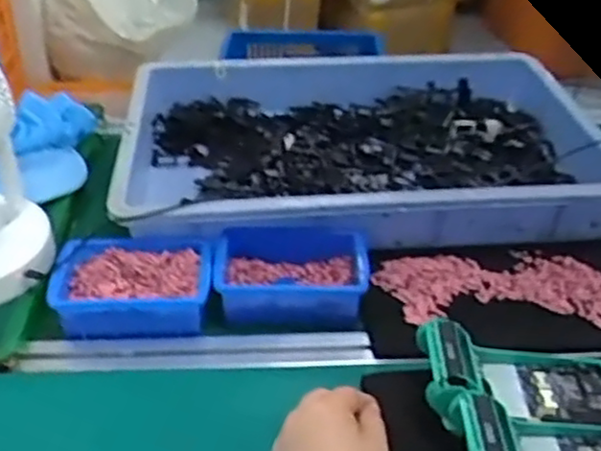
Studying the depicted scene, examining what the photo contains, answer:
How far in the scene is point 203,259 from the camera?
691 millimetres

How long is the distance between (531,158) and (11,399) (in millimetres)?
570

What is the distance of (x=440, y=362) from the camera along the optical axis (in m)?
0.551

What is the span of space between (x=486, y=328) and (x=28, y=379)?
405mm

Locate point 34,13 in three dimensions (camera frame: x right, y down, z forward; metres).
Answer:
(-0.614, -0.487, 1.628)

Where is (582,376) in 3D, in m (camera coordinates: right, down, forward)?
(0.226, 0.121, 0.582)

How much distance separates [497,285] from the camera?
0.685 meters

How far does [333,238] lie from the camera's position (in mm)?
709

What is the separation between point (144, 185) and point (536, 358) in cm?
51.0

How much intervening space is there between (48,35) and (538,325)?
1405 mm

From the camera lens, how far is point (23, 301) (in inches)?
26.77

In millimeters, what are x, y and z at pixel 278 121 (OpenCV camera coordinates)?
(-28, -132, 908)

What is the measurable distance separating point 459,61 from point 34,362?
1.883 feet

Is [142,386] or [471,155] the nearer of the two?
[142,386]

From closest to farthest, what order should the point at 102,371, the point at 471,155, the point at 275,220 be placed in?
the point at 102,371 < the point at 275,220 < the point at 471,155

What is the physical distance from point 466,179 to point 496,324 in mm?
199

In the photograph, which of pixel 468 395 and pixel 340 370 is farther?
pixel 340 370

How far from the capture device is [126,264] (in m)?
0.699

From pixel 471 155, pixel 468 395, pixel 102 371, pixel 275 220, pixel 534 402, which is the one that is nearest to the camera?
pixel 468 395

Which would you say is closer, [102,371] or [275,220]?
[102,371]

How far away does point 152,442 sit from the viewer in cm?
58.4

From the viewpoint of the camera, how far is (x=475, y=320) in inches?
25.53

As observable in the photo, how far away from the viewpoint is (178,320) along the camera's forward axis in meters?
0.659
